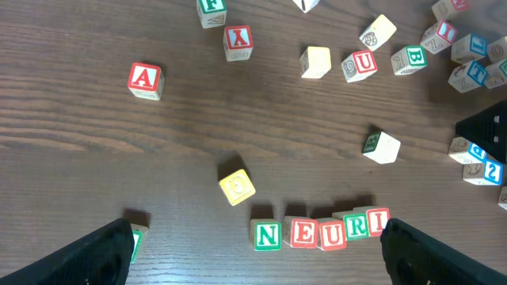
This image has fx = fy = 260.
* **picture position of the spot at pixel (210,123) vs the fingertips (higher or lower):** higher
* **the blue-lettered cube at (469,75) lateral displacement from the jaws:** right by 12.1 in
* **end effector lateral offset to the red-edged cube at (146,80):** left by 4.6 in
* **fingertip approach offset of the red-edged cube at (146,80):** 8.2 in
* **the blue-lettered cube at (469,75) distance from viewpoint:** 14.4 in
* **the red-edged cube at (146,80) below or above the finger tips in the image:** above
